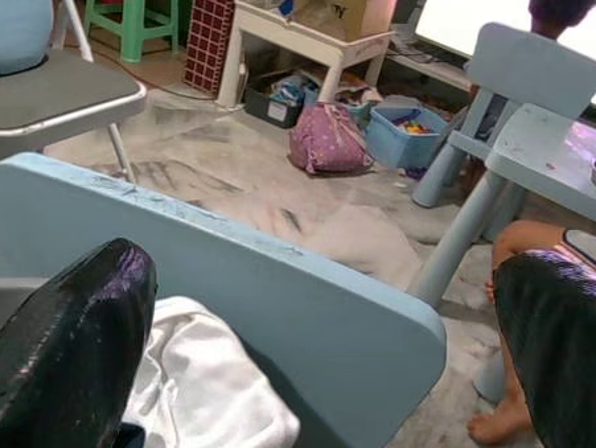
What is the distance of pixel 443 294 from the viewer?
4.633 ft

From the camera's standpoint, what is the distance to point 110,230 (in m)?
0.413

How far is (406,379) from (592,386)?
1.104 feet

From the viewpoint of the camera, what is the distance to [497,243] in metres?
1.182

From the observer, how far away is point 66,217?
1.373 feet

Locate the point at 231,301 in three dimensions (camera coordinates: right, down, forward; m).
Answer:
(-0.051, 0.060, 0.408)

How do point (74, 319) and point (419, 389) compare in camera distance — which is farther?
point (419, 389)

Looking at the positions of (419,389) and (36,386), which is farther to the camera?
(419,389)

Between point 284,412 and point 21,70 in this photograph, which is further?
point 21,70

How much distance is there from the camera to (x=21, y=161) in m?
0.422

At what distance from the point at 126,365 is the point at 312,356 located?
0.335 metres

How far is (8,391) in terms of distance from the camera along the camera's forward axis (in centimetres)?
5.7

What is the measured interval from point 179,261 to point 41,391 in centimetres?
35.3

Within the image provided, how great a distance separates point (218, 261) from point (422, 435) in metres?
0.893

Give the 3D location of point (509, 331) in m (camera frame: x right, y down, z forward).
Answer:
(0.040, 0.020, 0.102)

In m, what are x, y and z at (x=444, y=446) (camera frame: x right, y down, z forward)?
(0.307, 0.466, 1.111)

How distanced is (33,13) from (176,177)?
67.8cm

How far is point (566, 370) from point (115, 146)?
4.287 feet

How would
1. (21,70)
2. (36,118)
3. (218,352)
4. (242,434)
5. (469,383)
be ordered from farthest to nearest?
(469,383), (21,70), (36,118), (218,352), (242,434)

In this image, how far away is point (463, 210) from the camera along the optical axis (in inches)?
51.57

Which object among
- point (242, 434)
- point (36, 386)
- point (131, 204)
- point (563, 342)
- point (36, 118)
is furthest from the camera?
point (36, 118)

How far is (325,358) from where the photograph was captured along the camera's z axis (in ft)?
1.334

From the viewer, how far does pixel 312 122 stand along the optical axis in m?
1.878
